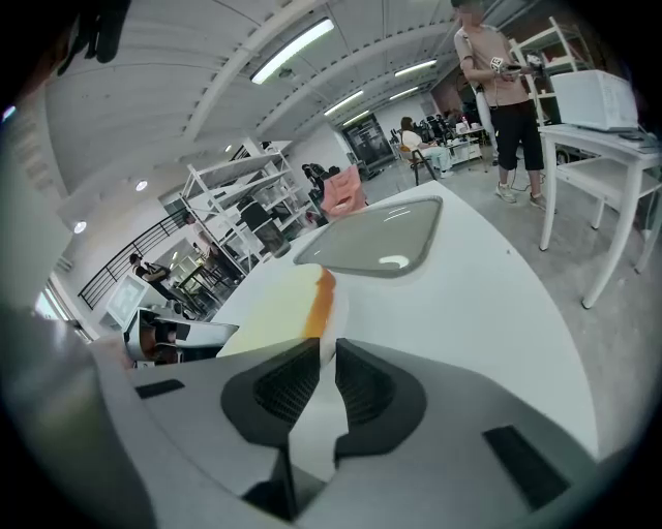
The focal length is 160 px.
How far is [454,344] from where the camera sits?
0.355 ft

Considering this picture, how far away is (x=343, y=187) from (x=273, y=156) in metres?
1.680

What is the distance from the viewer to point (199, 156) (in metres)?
4.614

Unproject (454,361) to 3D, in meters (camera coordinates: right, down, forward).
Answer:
(0.106, 0.085, 0.098)

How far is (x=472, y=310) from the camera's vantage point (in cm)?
11.9

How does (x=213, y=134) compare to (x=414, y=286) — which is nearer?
(x=414, y=286)

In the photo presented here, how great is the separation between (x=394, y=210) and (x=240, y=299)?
1.851 ft

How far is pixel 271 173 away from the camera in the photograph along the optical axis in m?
3.158

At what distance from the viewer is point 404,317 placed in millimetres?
159

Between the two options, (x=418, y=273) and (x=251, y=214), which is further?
(x=251, y=214)

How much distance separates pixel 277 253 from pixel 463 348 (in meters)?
0.596

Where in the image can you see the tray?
(371, 239)

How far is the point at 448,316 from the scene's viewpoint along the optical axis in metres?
0.130

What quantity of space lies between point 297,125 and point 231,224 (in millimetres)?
4495

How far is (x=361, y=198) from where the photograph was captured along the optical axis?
210.2 cm

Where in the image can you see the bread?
[274, 305]

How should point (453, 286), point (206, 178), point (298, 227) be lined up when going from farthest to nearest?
1. point (298, 227)
2. point (206, 178)
3. point (453, 286)

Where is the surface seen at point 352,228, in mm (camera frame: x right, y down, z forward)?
(62, -90, 427)

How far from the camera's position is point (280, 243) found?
1.900ft
